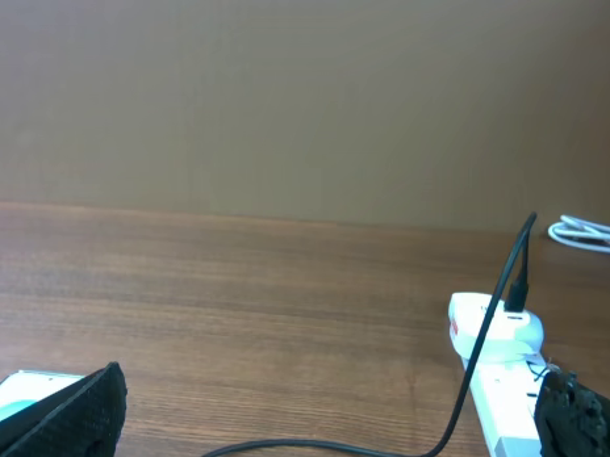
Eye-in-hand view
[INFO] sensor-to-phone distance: 31.5 centimeters
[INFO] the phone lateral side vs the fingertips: Left
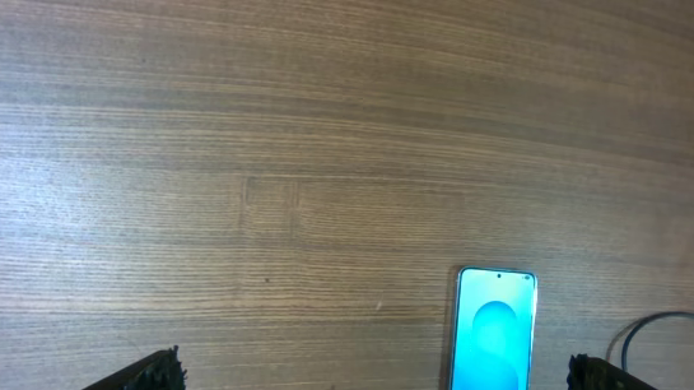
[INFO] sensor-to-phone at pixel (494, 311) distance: 33.6 centimeters
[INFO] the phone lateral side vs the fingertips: Right
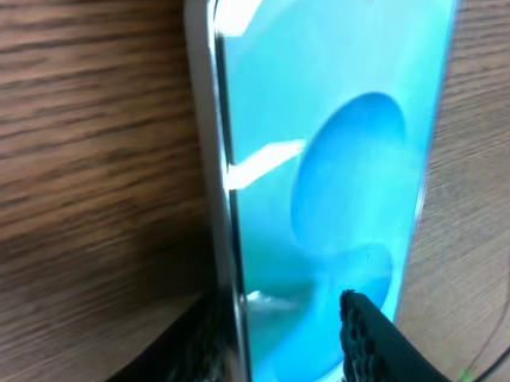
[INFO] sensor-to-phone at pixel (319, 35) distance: 7.3 centimeters
